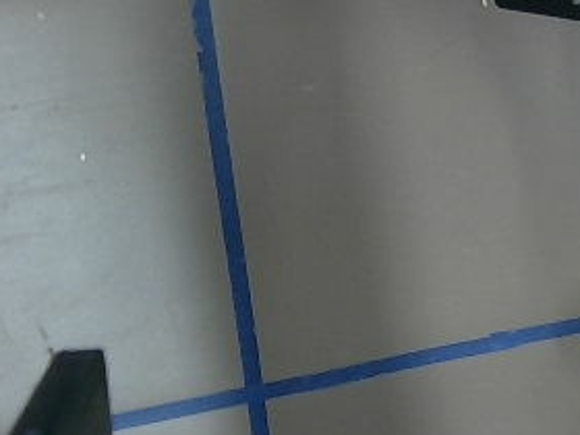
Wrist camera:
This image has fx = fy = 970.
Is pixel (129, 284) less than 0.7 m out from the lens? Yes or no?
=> Yes
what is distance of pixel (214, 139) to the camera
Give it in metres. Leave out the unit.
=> 0.506
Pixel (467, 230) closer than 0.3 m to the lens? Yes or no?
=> No
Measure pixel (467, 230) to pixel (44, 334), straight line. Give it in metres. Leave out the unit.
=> 0.235
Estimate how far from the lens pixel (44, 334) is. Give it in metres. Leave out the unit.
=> 0.521
